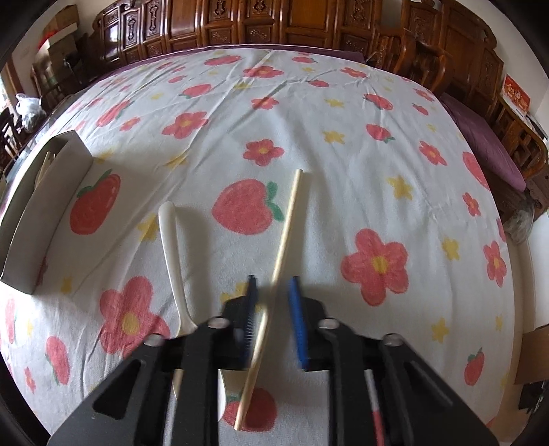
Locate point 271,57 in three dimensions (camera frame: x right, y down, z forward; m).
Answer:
(-0.003, -0.356, 0.326)

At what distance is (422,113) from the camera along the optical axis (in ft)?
0.823

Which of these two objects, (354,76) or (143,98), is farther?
(354,76)

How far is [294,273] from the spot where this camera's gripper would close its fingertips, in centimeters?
1.6

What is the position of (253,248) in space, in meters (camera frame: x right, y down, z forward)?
(-0.014, 0.011, 0.141)

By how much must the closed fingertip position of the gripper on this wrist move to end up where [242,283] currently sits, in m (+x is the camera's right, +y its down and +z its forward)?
(-0.021, -0.003, 0.001)

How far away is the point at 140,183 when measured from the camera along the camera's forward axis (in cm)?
16.9

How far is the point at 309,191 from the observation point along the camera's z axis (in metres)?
0.163

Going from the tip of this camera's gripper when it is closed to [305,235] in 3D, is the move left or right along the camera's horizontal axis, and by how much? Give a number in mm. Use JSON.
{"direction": "right", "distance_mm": 21}

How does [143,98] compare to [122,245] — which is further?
[143,98]

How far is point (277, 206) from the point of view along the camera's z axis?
156 millimetres

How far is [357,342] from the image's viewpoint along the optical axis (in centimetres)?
6.5

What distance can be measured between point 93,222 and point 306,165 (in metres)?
0.211

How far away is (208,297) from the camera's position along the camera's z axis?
0.125 m

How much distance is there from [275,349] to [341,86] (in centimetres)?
34.7

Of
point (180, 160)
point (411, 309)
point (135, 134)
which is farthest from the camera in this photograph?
point (135, 134)

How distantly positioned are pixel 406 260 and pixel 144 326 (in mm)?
194

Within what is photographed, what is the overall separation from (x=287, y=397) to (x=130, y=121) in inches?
14.25

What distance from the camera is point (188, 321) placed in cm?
11.6

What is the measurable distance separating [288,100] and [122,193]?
0.220 meters

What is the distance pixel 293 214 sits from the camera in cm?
15.2

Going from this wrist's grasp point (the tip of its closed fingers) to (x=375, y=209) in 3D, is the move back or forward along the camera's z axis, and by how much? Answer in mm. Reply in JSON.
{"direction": "forward", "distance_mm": 27}

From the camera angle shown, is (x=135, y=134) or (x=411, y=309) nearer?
(x=411, y=309)

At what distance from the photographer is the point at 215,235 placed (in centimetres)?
14.5

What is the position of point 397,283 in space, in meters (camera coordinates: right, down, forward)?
(0.088, 0.037, 0.128)

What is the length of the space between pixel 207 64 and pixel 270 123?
289 mm

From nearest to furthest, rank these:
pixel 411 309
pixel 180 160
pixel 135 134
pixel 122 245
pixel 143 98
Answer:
pixel 411 309 < pixel 122 245 < pixel 180 160 < pixel 135 134 < pixel 143 98
